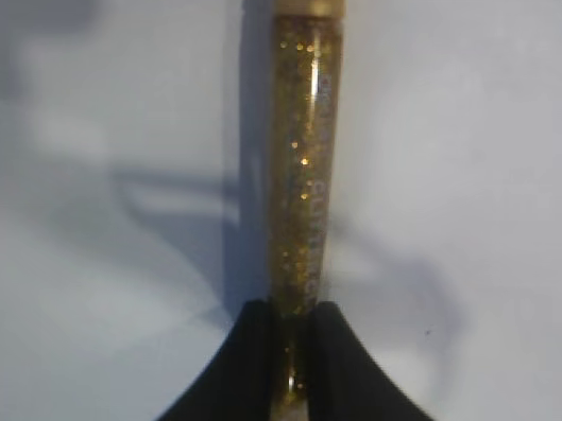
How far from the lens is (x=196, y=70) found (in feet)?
0.357

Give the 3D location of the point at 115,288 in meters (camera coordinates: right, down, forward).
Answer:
(-0.038, 0.018, 0.122)

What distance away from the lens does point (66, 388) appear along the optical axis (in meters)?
0.129

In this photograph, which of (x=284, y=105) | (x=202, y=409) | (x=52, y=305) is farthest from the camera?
(x=52, y=305)

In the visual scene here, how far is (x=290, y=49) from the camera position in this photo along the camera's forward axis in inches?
3.81

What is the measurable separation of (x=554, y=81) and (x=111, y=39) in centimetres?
9.5

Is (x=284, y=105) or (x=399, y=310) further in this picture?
(x=399, y=310)

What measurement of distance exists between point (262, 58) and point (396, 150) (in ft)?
0.117

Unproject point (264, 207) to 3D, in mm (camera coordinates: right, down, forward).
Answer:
(-4, -1, 118)

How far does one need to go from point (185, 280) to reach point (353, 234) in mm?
41

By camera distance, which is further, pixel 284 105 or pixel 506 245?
pixel 506 245

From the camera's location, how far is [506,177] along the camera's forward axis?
0.396 ft

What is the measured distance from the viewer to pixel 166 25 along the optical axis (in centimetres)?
10.6

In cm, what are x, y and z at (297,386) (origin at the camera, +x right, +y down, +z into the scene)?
(0.4, 3.7, 11.2)

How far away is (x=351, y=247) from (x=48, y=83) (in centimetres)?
7.5

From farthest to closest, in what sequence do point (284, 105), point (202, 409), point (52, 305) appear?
point (52, 305), point (284, 105), point (202, 409)

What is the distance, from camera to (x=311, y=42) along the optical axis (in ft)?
0.315

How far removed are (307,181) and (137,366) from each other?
0.065 metres

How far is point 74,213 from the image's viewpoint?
0.116 metres

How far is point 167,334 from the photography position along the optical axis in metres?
0.126

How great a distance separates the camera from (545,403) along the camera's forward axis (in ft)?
0.461

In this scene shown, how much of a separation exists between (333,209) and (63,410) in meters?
0.083

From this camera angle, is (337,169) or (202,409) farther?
(337,169)
